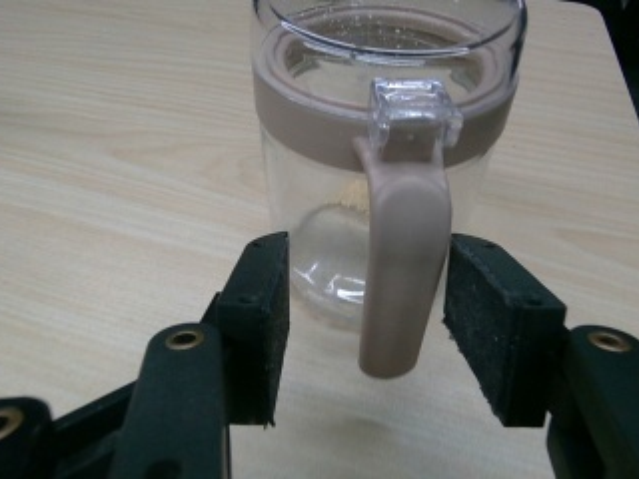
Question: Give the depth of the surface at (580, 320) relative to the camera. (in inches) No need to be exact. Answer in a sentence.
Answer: It's about 7 in away.

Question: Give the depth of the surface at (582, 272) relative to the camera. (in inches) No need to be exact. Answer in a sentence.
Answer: It's about 8 in away.

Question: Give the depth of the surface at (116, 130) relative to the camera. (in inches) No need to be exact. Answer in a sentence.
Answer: It's about 11 in away.

